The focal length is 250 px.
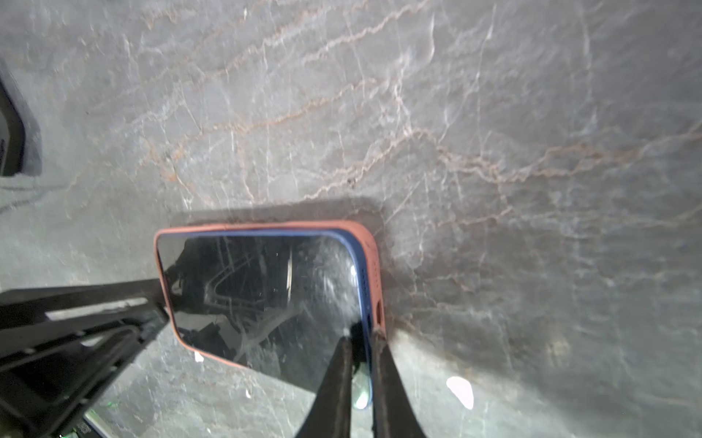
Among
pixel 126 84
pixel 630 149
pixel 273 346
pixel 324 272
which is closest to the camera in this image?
pixel 630 149

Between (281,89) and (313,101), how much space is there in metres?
0.018

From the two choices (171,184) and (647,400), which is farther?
(171,184)

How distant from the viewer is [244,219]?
0.137 meters

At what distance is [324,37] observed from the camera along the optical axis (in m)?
0.101

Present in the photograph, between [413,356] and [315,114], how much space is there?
4.19 inches

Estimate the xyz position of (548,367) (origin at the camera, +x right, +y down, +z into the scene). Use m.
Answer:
(0.065, 0.051, 0.085)

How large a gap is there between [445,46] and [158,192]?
0.624 feet

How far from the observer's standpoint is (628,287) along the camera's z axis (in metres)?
0.073

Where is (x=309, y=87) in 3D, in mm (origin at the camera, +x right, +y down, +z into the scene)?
(-22, -50, 107)

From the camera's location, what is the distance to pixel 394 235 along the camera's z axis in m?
0.101

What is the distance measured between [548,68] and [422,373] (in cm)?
11.3

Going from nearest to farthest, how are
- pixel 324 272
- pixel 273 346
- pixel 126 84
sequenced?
pixel 324 272, pixel 273 346, pixel 126 84

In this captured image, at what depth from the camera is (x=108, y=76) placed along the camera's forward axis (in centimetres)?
17.2

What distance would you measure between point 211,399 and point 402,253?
0.615 feet

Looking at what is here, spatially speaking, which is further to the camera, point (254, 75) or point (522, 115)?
point (254, 75)

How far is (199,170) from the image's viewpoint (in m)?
0.146

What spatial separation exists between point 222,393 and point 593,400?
0.672 feet

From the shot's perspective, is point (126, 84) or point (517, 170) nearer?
point (517, 170)

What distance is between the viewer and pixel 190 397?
194mm

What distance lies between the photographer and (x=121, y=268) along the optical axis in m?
0.209

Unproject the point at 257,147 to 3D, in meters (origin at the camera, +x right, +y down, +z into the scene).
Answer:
(-0.051, -0.030, 0.125)

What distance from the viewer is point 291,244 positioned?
10.5 centimetres
